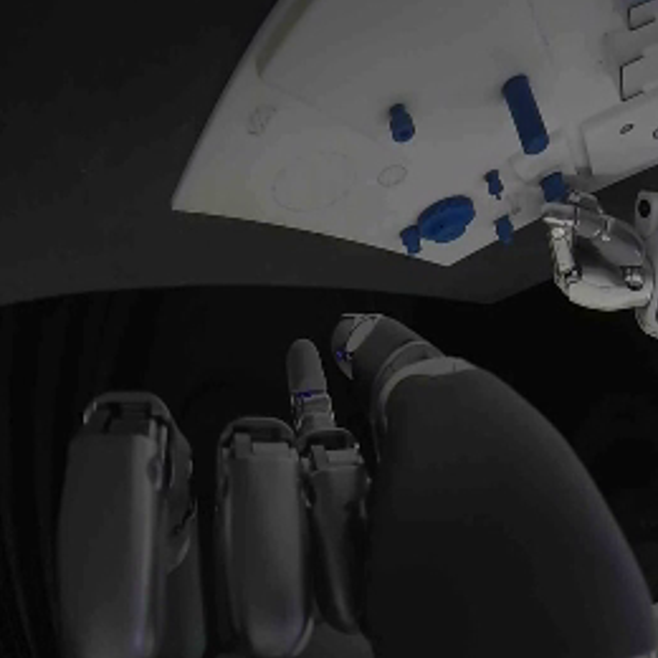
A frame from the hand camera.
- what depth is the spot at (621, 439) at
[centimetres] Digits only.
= 75.9
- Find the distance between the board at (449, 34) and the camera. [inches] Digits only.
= 5.4
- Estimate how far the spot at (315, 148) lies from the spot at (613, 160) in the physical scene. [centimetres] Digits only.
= 29.5
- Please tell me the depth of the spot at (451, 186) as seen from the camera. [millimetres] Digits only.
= 292
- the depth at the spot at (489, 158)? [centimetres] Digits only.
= 26.0
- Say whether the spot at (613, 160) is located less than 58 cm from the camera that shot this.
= yep
